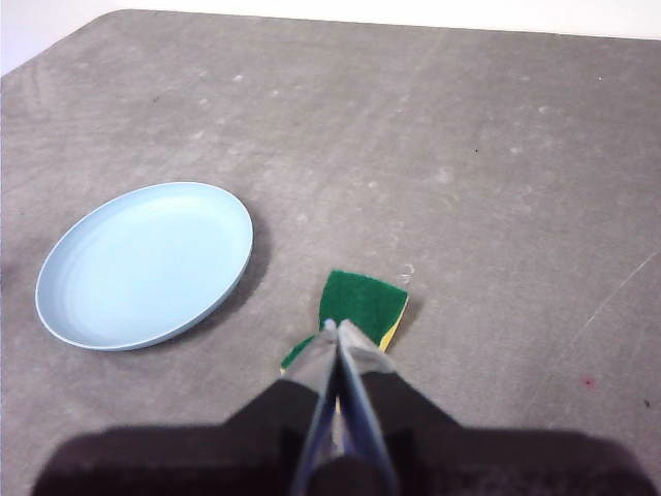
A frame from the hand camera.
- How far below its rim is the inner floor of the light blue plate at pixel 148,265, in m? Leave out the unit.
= 0.020
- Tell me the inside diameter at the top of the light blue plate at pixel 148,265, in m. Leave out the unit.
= 0.191
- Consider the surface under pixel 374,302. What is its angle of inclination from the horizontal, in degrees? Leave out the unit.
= 23
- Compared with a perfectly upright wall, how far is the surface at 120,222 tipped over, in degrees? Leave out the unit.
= 69
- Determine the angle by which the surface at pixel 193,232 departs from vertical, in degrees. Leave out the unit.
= 88
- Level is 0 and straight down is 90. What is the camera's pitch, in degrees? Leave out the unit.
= 48
